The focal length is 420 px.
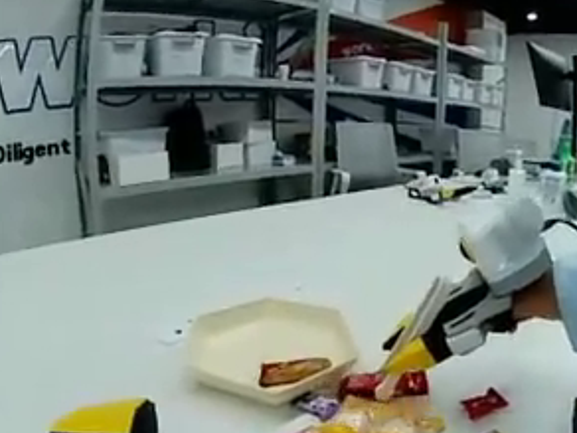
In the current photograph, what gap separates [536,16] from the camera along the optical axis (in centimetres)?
491.4

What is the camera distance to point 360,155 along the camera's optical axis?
2.932 meters

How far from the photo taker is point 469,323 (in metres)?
0.339

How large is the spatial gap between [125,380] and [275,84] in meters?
2.322

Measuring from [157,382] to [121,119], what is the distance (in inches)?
97.64

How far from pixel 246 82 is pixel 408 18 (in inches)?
110.86

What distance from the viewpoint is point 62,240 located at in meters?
2.435

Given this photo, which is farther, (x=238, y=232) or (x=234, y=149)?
(x=234, y=149)

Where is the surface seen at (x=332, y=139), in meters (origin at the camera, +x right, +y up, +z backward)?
(0.337, 0.598, -3.204)

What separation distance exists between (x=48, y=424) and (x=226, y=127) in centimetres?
273.4

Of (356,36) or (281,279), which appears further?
(356,36)

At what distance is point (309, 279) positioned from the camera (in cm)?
74.7

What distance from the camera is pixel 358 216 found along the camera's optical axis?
121.6cm

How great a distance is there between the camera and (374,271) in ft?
2.554

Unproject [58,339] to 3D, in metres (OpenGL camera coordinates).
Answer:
(-0.342, -0.171, -0.525)

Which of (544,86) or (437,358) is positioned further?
(544,86)

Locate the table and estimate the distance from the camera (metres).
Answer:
(22, 321), 0.564 metres

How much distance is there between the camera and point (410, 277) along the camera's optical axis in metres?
0.737
